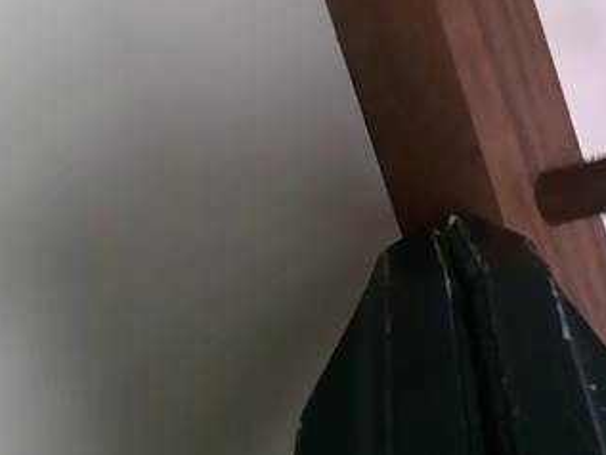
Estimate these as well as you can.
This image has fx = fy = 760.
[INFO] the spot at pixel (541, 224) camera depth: 3.9 inches
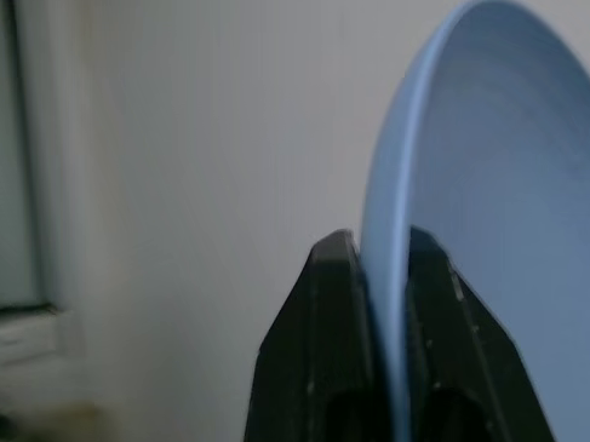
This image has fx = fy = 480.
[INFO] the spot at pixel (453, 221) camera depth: 5.3 inches
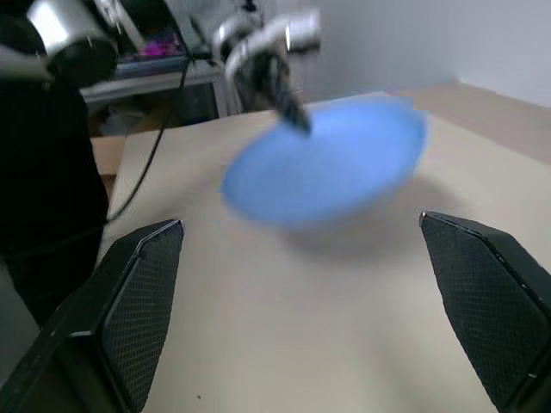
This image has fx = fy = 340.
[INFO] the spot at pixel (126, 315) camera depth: 2.5 inches
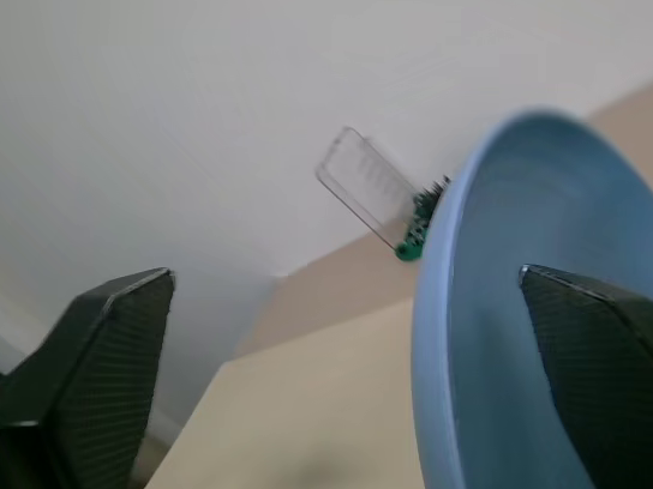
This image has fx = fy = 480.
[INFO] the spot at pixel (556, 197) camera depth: 6.4 inches
